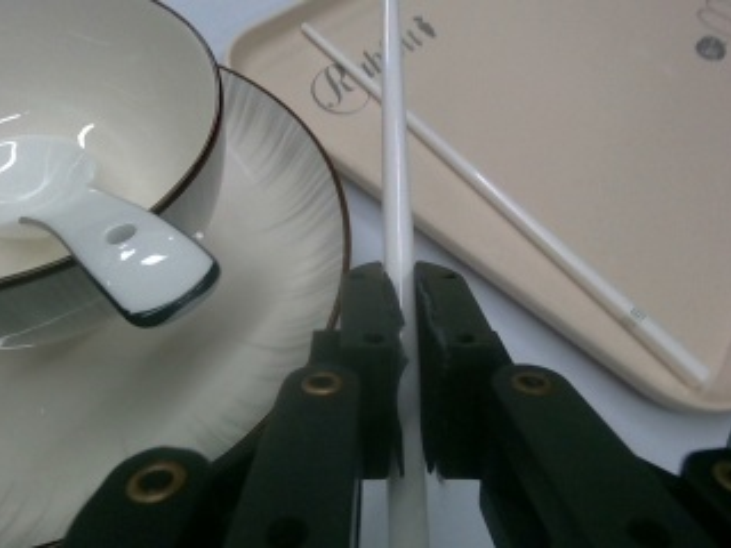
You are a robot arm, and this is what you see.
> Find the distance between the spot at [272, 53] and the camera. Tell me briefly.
25.0 cm from the camera.
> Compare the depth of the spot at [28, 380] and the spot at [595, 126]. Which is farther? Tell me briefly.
I'd go with the spot at [595, 126].
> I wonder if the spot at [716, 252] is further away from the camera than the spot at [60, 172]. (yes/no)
yes
